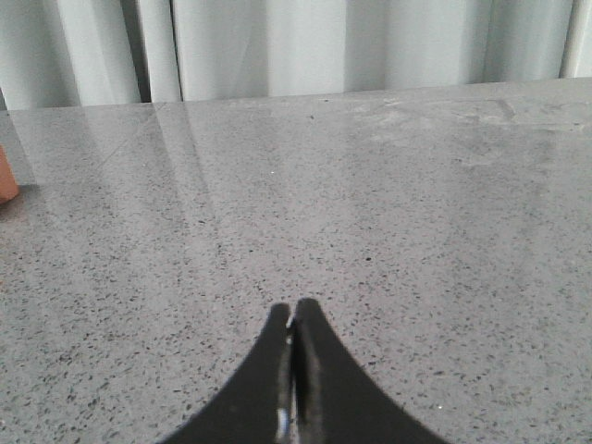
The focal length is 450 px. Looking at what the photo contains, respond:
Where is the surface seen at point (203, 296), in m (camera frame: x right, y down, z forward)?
(-0.055, 0.049, 0.263)

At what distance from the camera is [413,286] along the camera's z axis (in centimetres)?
25.9

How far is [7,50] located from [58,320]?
0.56 m

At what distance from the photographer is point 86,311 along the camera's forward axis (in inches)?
10.21

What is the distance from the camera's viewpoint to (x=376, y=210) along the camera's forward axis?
341mm

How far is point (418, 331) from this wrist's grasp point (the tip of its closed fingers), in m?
0.13

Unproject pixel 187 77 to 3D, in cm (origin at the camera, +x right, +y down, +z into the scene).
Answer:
(-16.2, -19.5, 65.7)

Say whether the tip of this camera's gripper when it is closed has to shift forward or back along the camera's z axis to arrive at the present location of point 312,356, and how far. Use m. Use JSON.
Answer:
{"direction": "back", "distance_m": 0.031}

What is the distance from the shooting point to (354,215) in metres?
0.34

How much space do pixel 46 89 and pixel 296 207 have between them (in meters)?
0.54

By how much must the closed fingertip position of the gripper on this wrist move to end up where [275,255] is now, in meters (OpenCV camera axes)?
(-0.017, -0.003, 0.178)

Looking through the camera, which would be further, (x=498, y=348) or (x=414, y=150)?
(x=414, y=150)

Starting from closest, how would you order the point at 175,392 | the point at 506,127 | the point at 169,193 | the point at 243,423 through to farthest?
the point at 243,423
the point at 175,392
the point at 169,193
the point at 506,127

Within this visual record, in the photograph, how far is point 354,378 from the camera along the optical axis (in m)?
0.08

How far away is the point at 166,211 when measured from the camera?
36.5cm

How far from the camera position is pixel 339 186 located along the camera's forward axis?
1.262ft

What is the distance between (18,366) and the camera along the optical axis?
0.23 metres

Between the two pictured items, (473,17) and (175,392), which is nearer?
(175,392)

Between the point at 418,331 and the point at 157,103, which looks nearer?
the point at 418,331

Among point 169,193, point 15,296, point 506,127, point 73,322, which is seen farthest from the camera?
point 506,127

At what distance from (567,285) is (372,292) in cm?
10.6

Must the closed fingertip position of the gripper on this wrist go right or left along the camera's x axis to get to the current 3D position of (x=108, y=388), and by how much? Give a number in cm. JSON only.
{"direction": "left", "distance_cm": 8.8}

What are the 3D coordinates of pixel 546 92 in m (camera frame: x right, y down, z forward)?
(0.317, -0.155, 0.587)

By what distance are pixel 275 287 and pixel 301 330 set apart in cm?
17.2

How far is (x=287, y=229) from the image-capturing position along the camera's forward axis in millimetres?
325

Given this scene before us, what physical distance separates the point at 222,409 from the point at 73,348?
198 mm

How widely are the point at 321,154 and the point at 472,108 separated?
8.73 inches
